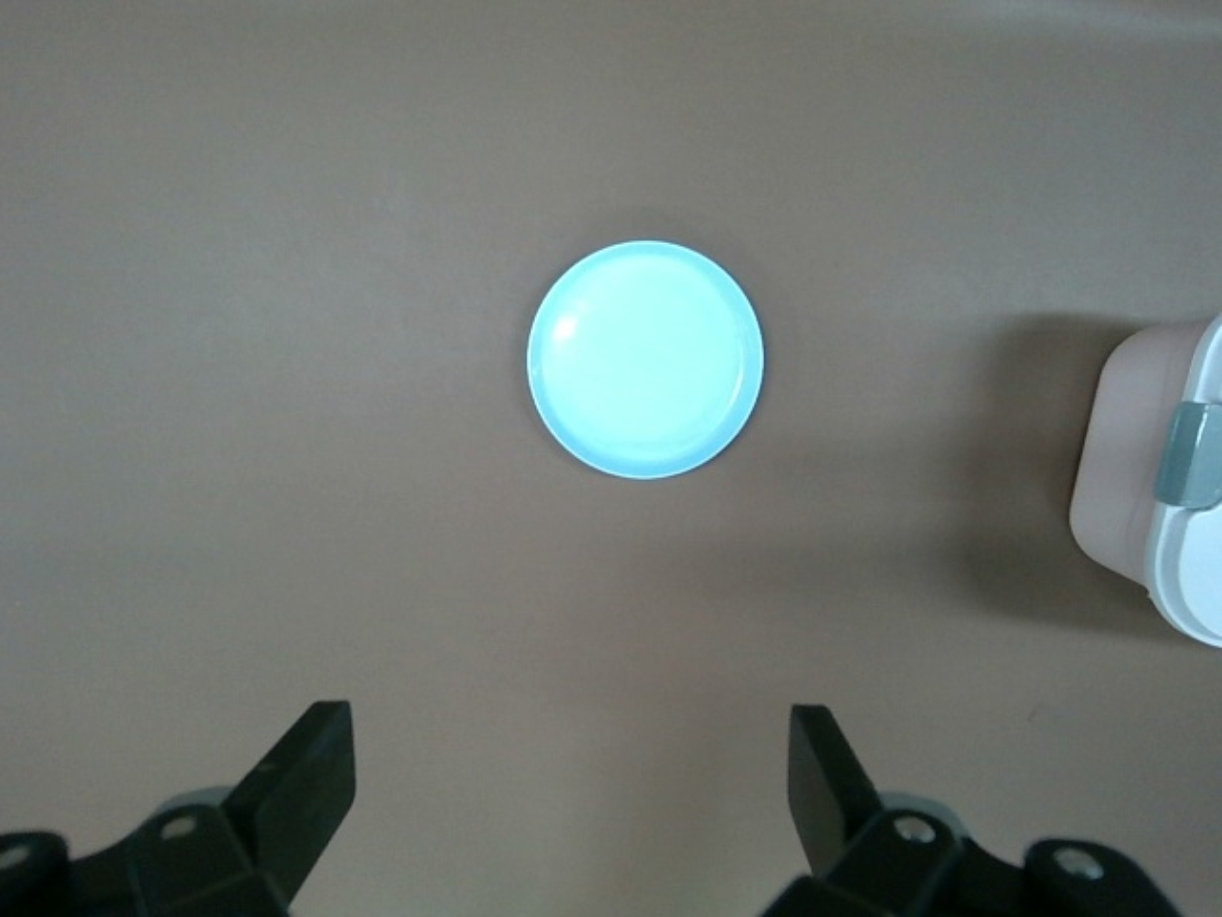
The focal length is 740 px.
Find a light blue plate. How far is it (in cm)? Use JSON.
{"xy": [646, 344], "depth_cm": 59.2}
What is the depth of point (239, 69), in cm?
57.4
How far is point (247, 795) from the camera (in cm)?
11.4
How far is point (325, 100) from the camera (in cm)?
57.7
